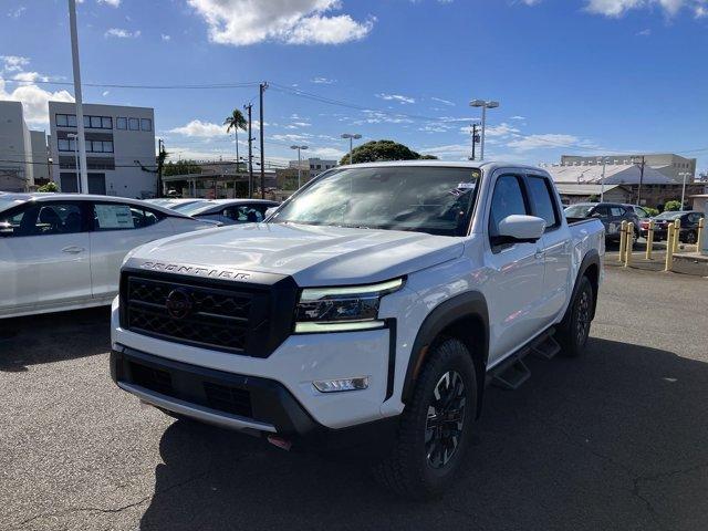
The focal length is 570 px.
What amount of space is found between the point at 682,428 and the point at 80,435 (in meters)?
4.23

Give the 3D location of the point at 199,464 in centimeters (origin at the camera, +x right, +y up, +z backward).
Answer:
(-93, -120, -341)

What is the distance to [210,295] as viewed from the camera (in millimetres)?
2670

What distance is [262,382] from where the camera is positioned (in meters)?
2.48

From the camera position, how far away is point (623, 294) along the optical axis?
383 inches

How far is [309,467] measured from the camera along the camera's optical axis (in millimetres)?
3396

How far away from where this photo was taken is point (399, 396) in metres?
2.65

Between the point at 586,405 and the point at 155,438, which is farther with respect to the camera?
the point at 586,405

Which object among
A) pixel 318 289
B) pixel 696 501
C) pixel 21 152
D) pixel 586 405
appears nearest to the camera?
pixel 318 289

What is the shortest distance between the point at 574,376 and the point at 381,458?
3216 mm

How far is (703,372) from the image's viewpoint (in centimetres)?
545

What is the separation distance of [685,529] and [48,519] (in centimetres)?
320

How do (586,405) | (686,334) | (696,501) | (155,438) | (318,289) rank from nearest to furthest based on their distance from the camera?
(318,289) → (696,501) → (155,438) → (586,405) → (686,334)

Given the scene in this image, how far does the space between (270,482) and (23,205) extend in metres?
4.54

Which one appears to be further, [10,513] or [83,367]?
[83,367]

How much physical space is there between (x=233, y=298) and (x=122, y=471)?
1.50m

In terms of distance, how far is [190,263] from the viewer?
279 centimetres

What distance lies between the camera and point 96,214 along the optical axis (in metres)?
6.68

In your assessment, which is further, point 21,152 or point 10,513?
point 21,152

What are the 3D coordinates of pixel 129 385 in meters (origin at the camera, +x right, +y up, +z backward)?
(-1.19, -0.64, -3.00)

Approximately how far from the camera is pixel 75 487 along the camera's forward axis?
3.12 metres

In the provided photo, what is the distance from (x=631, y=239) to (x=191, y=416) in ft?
44.3

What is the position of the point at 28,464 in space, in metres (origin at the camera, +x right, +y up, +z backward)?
(-1.94, -1.18, -3.36)
